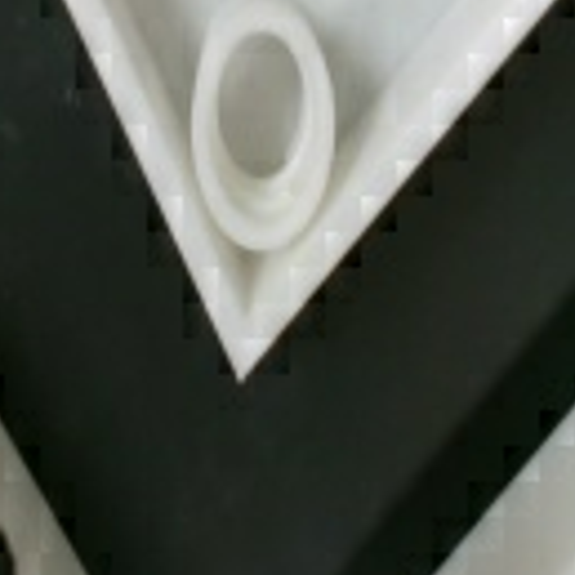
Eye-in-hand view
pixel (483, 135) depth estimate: 8 inches.
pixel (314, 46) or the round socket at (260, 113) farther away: The round socket at (260, 113).
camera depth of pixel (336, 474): 8 inches.
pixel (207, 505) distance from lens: 8 inches.
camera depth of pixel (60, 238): 7 inches.
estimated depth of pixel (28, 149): 7 inches.
